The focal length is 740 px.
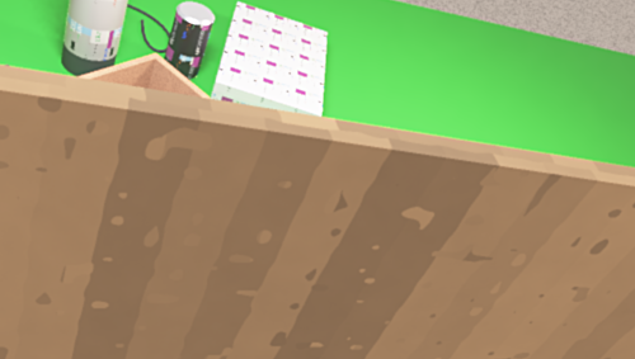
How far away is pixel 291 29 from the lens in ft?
4.82

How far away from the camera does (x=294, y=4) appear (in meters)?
1.68

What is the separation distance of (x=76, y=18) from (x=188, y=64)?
0.21 meters

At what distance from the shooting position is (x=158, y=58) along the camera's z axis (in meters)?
1.20

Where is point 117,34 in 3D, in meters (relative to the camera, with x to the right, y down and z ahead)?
(-0.325, -0.235, 1.194)

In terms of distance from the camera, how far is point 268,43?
1.40 meters

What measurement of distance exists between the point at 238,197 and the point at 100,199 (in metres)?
0.08

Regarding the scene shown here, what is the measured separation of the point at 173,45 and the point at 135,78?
11.8 cm

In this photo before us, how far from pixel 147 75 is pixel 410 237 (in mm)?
839

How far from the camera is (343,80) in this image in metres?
1.51

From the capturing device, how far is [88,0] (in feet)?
3.70

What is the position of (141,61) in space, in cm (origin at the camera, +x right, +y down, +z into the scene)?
(-28.2, -18.9, 117.8)

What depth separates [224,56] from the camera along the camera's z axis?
131.2cm

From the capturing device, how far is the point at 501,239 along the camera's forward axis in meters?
0.49

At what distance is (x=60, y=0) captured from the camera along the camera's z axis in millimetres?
1361

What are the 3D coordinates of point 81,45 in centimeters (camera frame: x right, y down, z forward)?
(-37.8, -21.6, 117.5)

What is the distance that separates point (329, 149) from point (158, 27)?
109.0 centimetres
